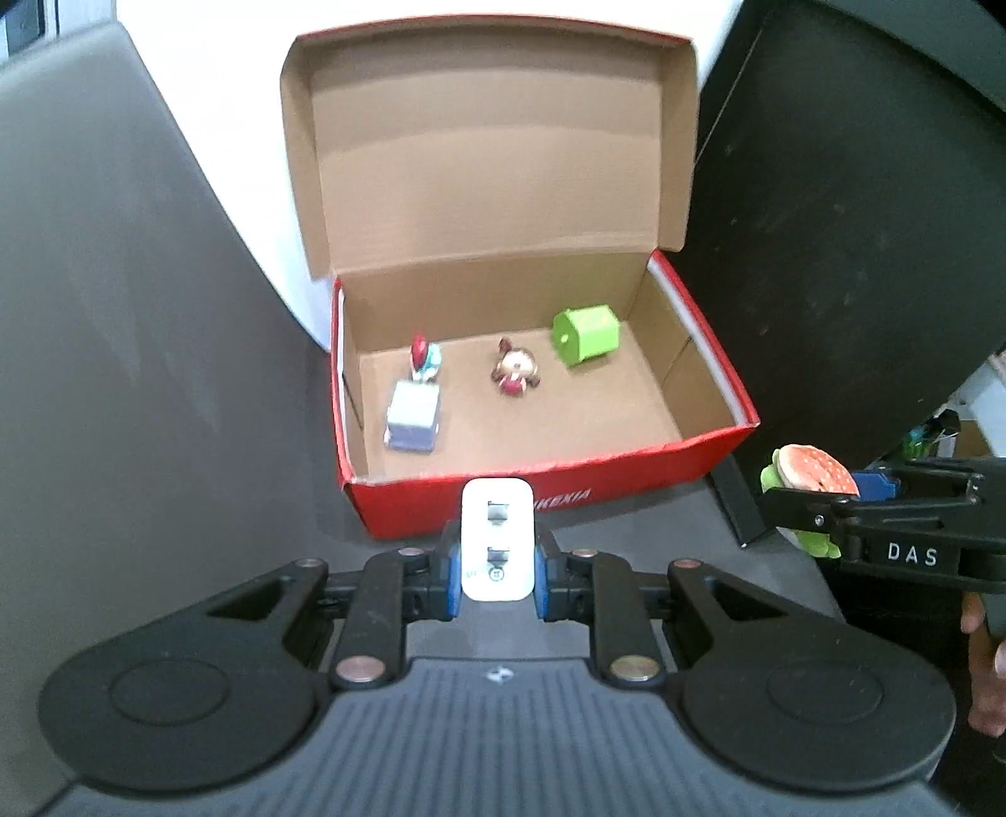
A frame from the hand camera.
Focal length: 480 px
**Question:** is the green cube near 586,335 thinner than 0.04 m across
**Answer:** No.

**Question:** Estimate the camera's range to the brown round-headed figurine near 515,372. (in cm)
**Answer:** About 45.2 cm.

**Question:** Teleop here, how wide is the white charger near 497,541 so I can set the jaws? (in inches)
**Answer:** About 0.8 in.

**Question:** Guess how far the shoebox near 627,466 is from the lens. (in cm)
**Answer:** About 30.5 cm.

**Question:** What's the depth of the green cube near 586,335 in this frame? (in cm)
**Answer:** About 44.9 cm.

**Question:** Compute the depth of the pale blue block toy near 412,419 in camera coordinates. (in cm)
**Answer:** About 39.5 cm.

